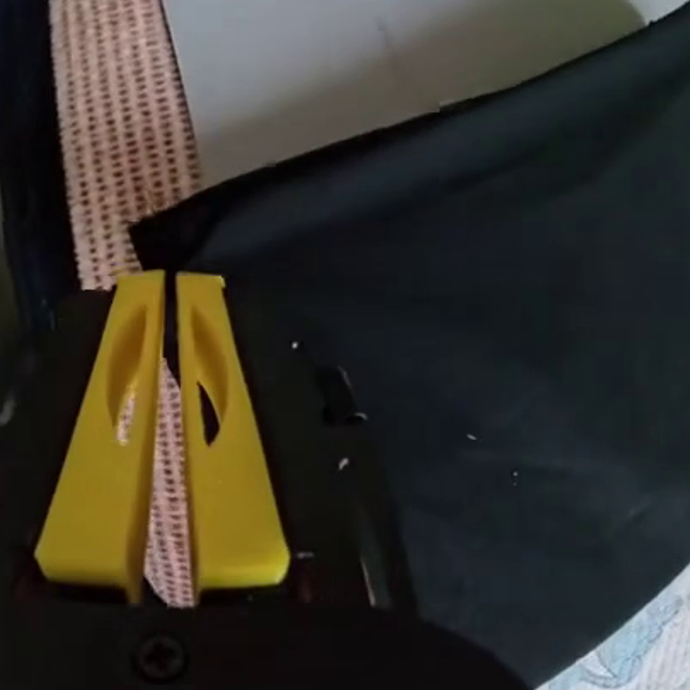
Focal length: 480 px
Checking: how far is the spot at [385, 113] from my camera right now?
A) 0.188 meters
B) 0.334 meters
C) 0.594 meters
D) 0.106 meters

B

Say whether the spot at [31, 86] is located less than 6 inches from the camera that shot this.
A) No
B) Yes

A

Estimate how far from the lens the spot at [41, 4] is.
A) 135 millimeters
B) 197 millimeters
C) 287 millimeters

C

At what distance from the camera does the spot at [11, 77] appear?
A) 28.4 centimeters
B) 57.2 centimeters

A

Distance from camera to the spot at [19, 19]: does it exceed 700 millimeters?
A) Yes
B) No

B

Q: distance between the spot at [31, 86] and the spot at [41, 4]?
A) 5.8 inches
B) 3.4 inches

B

